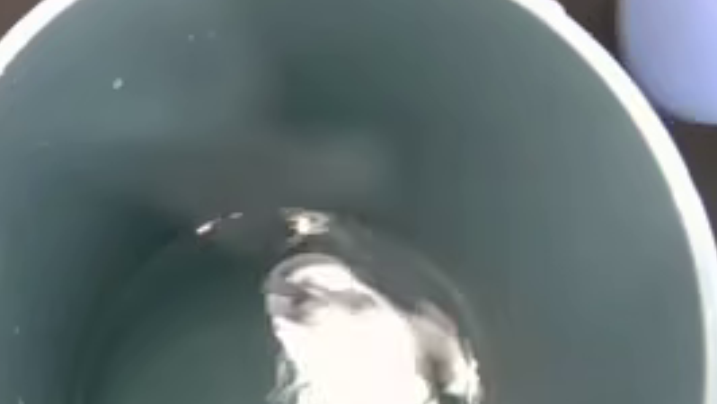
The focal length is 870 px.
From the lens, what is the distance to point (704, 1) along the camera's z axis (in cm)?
21.2

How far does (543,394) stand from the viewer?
109 millimetres

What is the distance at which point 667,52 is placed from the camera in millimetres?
247

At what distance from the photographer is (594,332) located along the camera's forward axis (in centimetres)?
9.7

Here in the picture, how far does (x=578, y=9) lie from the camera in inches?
11.28

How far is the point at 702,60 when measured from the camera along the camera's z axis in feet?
0.784
